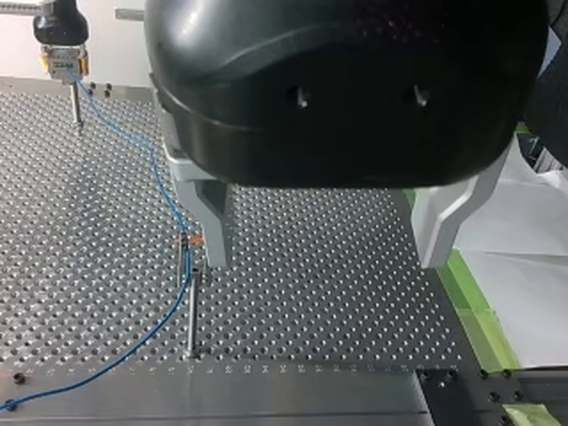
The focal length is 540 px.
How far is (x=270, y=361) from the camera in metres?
0.591

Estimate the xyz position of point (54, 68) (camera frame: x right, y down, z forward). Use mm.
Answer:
(-344, -216, 819)

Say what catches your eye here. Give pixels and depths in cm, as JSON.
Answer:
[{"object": "post", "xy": [192, 297], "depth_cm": 60.8}]

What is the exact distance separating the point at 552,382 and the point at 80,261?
0.585m

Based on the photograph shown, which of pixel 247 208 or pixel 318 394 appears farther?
pixel 247 208

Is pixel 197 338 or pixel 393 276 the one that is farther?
pixel 393 276

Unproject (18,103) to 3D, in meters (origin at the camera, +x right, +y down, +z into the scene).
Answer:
(-0.464, -0.191, 0.954)

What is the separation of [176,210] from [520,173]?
0.677 metres

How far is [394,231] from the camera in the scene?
80.7cm

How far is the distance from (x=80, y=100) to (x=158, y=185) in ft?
0.974

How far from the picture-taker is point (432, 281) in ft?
2.397

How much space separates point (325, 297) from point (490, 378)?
212 mm

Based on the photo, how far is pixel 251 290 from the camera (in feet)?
2.205

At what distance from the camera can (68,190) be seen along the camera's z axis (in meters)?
0.780

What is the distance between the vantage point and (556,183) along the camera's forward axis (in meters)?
1.027

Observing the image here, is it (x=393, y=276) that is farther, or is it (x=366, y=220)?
(x=366, y=220)

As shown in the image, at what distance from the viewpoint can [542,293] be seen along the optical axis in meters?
0.742

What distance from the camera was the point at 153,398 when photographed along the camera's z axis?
21.11 inches
